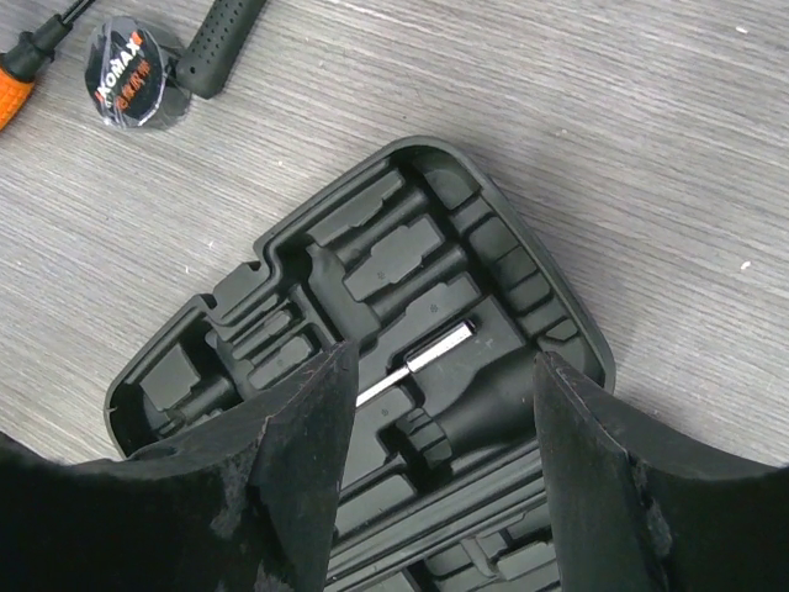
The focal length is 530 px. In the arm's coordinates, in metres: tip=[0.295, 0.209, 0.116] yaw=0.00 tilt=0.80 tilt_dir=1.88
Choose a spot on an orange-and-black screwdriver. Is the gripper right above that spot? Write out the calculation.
Orange-and-black screwdriver: pixel (3, 77)
Going straight down, the gripper lands at: (506, 311)
Gap right in the picture: about -0.281 m
Gap up in the picture: about 0.117 m
Picture right, in the arm's axes = (cos(yaw), sin(yaw)) = (cos(0.00), sin(0.00)) = (1.000, 0.000)
Picture up, in the arm's axes = (-sin(yaw), cos(yaw)) = (0.000, 1.000)
Move = gap right * picture right + gap up * picture up = -0.281 * (1.000, 0.000) + 0.117 * (0.000, 1.000) = (-0.281, 0.117) m
Goal = tip + move = (0.295, 0.209) + (-0.281, 0.117) = (0.014, 0.326) m
Distance to move = sqrt((-0.281)^2 + 0.117^2) = 0.304 m
Lined up (within 0.02 m)? 0.304 >= 0.02, so no
